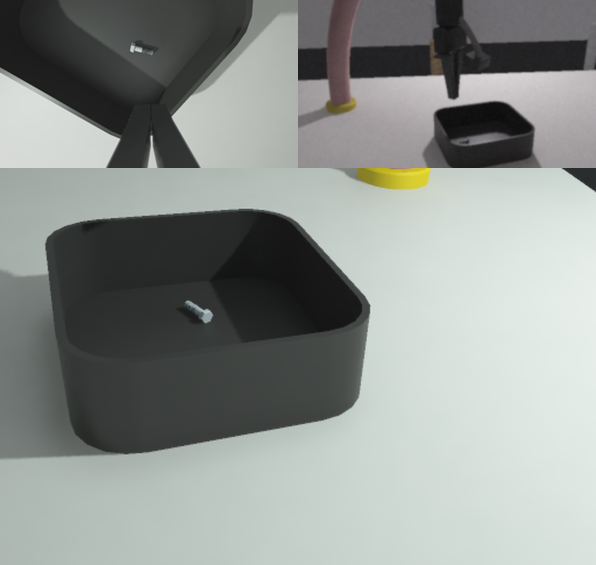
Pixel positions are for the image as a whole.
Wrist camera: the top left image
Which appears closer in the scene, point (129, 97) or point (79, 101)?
point (79, 101)

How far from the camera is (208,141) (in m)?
0.258

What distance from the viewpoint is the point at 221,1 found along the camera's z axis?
0.170m

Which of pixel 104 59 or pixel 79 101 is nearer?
pixel 79 101

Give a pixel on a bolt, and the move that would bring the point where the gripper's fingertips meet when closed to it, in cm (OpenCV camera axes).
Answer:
(139, 49), offset (-1.2, -6.3, 9.3)

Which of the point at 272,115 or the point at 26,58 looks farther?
the point at 272,115

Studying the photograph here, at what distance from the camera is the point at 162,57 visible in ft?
0.675

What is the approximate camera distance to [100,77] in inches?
8.51

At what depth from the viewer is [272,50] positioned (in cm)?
20.5

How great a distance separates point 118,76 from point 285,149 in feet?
0.962

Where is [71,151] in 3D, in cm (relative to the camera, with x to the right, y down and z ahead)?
(-12.9, 11.1, 26.6)

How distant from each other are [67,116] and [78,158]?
0.271 feet

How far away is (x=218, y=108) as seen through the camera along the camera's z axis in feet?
0.773

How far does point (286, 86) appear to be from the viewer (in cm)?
22.3

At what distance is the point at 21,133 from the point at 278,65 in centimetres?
38.7

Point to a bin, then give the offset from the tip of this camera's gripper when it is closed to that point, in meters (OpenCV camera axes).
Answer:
[101, 59], offset (-0.063, -0.052, 0.106)

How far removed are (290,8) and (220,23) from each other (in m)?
0.088

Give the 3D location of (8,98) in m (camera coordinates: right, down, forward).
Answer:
(-0.202, 0.021, 0.232)

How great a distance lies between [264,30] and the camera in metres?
0.197
